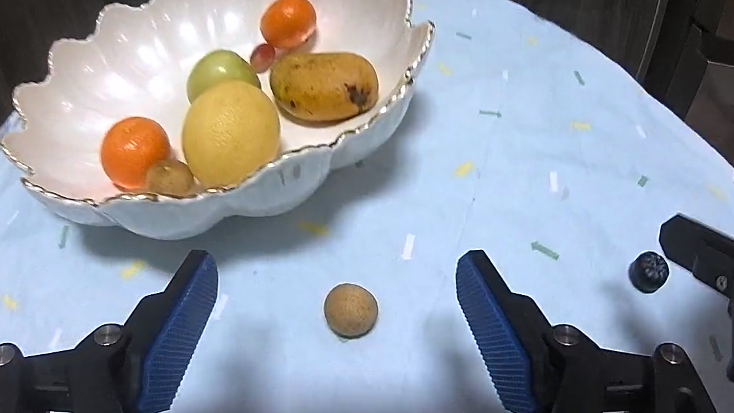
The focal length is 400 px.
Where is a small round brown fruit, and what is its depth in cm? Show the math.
Pixel: (351, 309)
Endpoints: (322, 311), (379, 311)
Apparent size = 379 − 322 = 57 px
Real size ≈ 2.3 cm
Depth = focal length × real size / apparent size = 400 × 2.3 / 57 = 16.1 cm
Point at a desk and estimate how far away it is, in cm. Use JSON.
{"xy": [537, 125], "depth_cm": 24.3}
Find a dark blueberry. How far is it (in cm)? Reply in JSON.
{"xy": [648, 272], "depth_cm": 14.5}
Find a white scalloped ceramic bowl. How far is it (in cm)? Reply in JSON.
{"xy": [94, 73], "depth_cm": 27.5}
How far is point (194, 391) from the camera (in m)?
0.14
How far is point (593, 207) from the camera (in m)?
0.19
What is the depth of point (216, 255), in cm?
19.4
